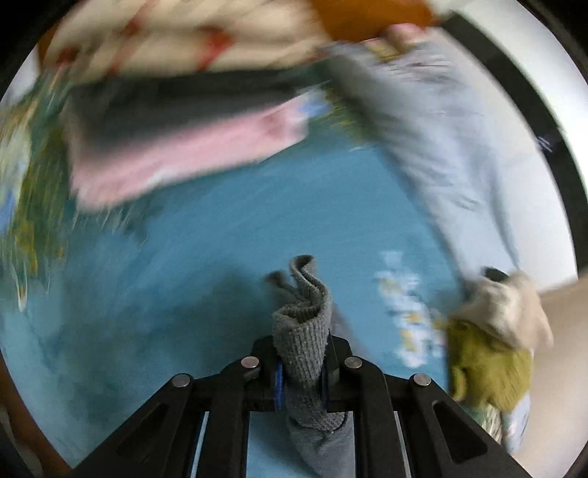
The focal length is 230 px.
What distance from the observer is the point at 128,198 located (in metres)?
0.179

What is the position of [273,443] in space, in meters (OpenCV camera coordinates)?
(-0.023, 0.185, 0.167)

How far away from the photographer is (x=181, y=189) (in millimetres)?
212

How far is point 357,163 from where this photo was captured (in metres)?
0.367

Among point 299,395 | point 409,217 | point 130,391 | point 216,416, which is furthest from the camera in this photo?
point 409,217

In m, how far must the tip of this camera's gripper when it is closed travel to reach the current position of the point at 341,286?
0.147

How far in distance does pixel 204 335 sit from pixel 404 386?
169mm

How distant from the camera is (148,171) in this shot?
0.179 metres

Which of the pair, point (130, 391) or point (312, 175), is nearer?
point (130, 391)

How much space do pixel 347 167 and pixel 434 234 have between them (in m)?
0.245

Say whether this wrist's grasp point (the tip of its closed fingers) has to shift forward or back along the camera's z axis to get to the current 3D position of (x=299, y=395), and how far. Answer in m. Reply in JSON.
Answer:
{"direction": "back", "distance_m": 0.049}

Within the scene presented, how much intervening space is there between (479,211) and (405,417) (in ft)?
2.198

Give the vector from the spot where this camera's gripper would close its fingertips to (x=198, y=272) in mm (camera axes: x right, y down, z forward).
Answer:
(-92, -21, 66)

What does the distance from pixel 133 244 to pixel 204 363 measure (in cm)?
12.8

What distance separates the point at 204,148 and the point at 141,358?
0.718ft

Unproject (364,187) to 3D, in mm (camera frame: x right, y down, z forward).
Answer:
(112, -117, 352)

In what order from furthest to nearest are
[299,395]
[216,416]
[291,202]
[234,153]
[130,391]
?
[291,202]
[234,153]
[130,391]
[299,395]
[216,416]

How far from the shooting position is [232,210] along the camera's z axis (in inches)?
9.17

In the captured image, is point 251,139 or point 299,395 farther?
point 251,139

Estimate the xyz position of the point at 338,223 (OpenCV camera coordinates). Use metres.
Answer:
(0.055, -0.045, 0.296)

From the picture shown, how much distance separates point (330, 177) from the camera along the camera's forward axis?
321 mm

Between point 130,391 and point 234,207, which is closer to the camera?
point 130,391

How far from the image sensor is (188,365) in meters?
0.164

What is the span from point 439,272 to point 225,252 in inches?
15.52

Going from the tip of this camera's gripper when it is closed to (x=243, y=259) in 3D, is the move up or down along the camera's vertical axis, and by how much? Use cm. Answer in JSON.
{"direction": "up", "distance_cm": 3.3}

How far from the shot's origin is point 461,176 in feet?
1.348

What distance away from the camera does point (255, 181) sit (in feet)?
0.847
